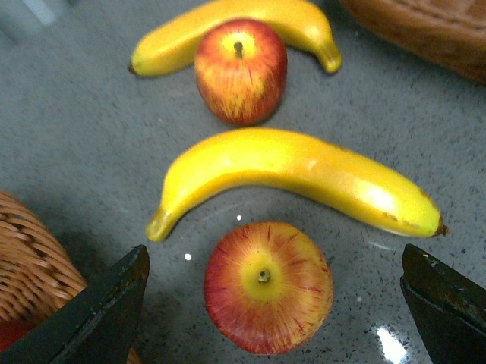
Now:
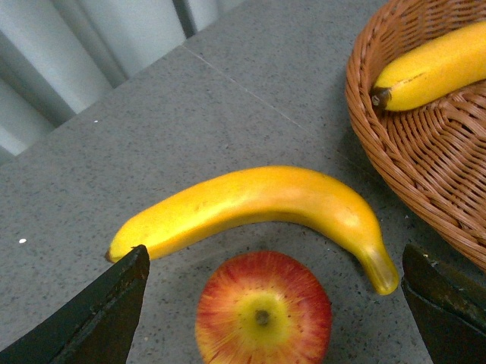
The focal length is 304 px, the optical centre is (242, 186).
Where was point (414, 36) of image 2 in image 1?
out of view
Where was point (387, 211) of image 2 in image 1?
[341, 30]
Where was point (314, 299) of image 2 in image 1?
[273, 34]
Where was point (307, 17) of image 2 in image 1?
out of view
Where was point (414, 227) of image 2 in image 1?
[359, 38]
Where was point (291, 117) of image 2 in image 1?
out of view
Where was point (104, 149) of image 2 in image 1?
[120, 13]
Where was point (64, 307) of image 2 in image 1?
on the gripper
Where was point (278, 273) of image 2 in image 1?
[250, 22]
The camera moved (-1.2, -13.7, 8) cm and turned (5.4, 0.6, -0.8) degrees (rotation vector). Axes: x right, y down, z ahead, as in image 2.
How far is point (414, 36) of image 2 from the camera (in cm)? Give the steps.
Match in image 1: out of view, so can't triangulate
Depth ~ 24.6 cm
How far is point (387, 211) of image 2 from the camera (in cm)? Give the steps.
Match in image 1: (341, 30)
Lens distortion: small
Without the rotation = (341, 30) rotated by (-5.4, -0.6, 0.8) degrees = (335, 66)
Parallax in y = 66 - 211 = -145 px
Pixels from centre = 66 - 186 = -120 px
Depth = (focal length * move down - pixels from centre * move ahead) / parallax = (304 * (-13.7) - (-120) * 8) / (-145) = (-4164.8 - (-960)) / (-145) = -3204.8 / (-145) = 22.1 cm
